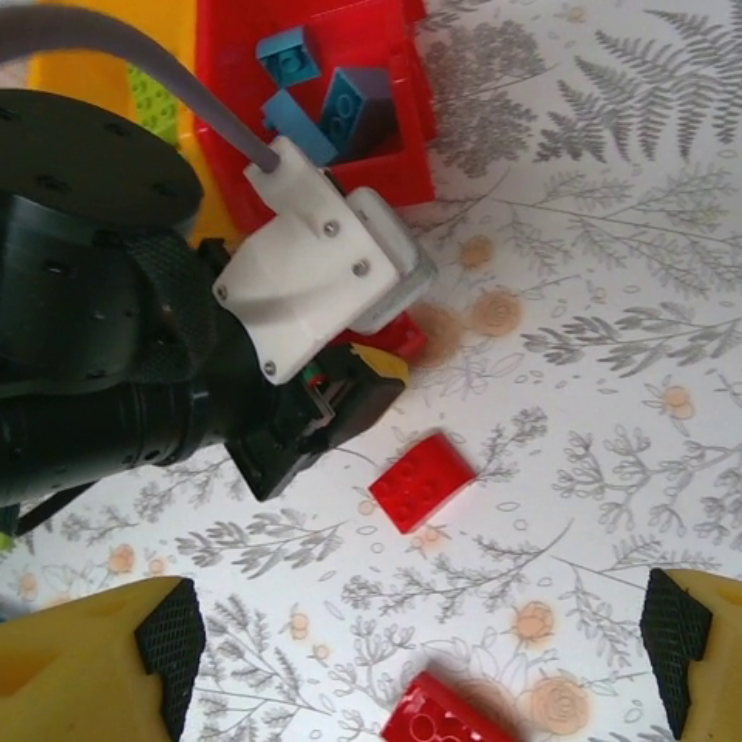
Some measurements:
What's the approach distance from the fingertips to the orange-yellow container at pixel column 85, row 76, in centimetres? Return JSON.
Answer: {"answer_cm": 38.3}
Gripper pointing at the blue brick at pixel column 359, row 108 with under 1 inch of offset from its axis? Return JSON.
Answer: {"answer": false}
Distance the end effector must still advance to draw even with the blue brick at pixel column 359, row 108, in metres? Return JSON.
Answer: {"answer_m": 0.316}
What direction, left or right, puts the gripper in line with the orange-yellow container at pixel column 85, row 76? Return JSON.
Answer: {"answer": "left"}
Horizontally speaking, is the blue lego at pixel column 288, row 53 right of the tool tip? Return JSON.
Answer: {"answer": false}
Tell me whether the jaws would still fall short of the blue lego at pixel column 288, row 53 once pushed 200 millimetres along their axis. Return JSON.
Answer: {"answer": true}
